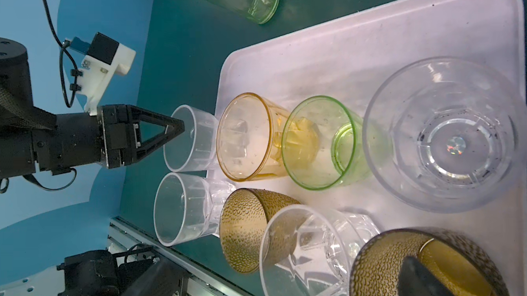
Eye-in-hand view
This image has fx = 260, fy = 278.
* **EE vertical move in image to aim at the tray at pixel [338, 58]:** up
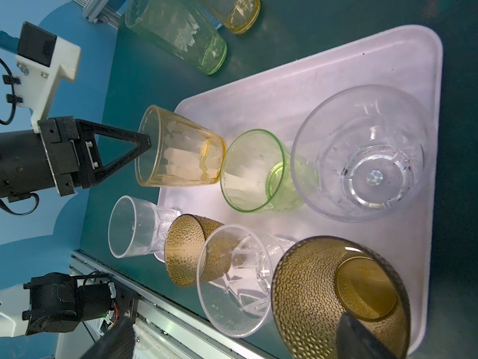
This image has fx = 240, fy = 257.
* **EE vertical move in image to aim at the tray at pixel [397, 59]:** up
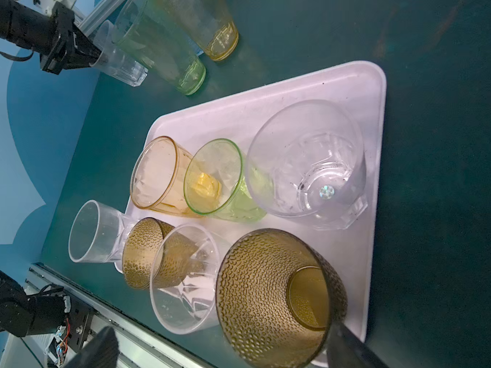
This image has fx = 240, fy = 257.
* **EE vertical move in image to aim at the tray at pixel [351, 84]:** up
